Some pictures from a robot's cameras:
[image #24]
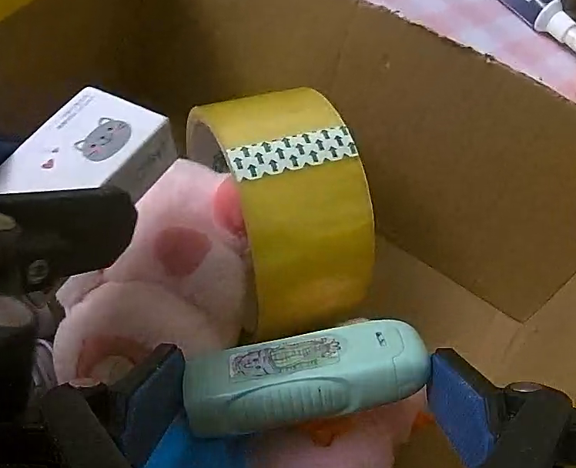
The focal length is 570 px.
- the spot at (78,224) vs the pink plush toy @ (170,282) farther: the pink plush toy @ (170,282)
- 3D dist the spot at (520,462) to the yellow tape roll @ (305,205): 12 cm
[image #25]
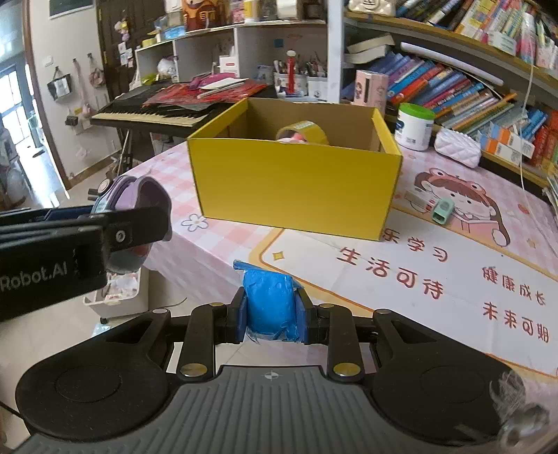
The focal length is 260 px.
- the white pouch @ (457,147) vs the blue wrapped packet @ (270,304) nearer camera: the blue wrapped packet
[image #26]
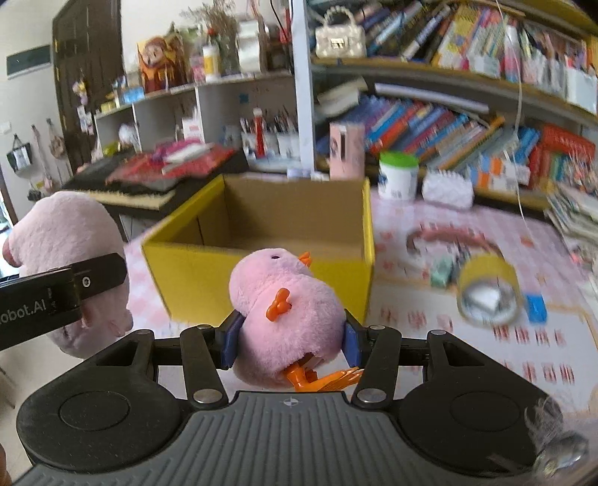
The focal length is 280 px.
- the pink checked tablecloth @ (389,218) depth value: 54 cm
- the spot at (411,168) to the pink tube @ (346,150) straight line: 15 cm
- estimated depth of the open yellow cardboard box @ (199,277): 28 cm
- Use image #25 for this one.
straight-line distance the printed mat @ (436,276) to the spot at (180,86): 102 cm
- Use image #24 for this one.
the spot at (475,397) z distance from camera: 10 cm
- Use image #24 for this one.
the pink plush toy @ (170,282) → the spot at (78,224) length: 6 cm
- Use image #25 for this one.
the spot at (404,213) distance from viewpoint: 36 cm
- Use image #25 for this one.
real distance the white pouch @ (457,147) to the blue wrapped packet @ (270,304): 62 cm
